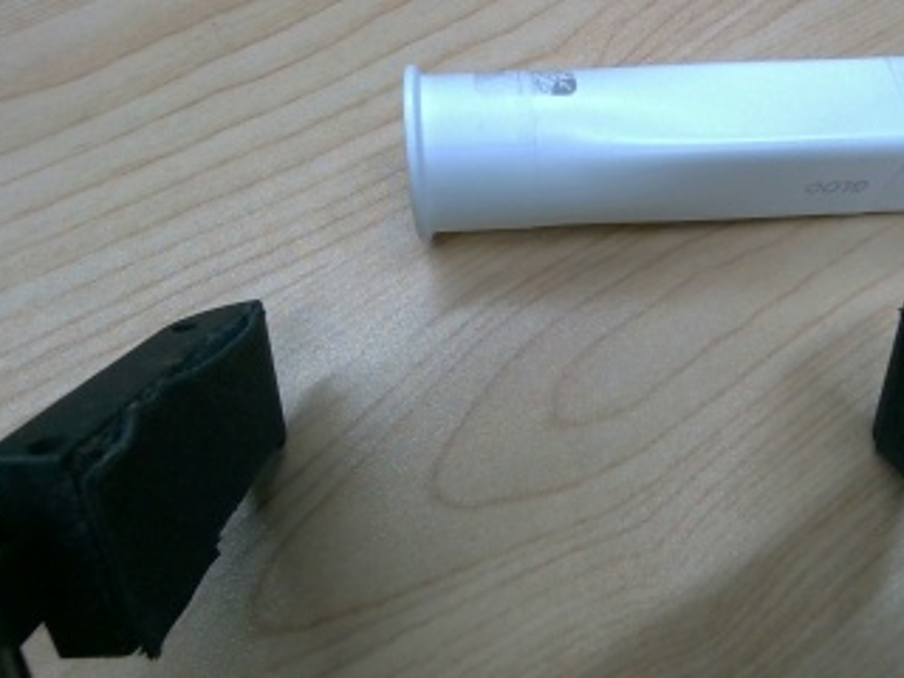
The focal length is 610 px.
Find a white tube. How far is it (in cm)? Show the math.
Pixel: (696, 139)
Edges: (695, 64), (700, 219)
Size in the image = sqrt((700 - 695)**2 + (219 - 64)**2) = 155 px
Real size ~ 2.3 cm
Depth = focal length * real size / size in the image = 610 * 2.3 / 155 = 9.1 cm
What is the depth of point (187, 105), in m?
0.116
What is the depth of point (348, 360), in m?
0.096
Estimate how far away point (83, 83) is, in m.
0.117
